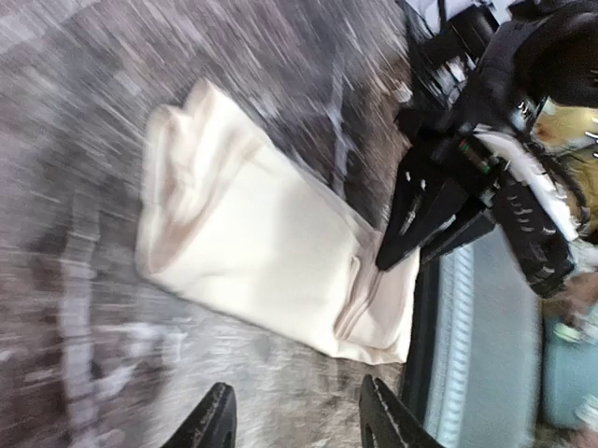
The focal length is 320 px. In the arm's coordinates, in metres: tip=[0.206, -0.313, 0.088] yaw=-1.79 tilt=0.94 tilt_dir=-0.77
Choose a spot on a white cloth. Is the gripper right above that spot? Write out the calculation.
White cloth: at (244, 235)
Going straight down, the gripper lands at: (215, 371)
Gap right in the image ≈ 0.014 m
Gap up in the image ≈ 0.075 m
Image right, in the arm's axes = (cos(yaw), sin(yaw)) = (cos(-1.79), sin(-1.79)) = (-0.217, -0.976)
Image up, in the arm's axes = (-sin(yaw), cos(yaw)) = (0.976, -0.217)
Move = gap right * image right + gap up * image up = 0.014 * (-0.217, -0.976) + 0.075 * (0.976, -0.217) = (0.070, -0.030) m
Goal = tip + move = (0.206, -0.313) + (0.070, -0.030) = (0.276, -0.343) m
Length of the move = sqrt(0.070^2 + (-0.030)^2) = 0.076 m
Lined up (within 0.02 m)? 0.076 >= 0.02, so no
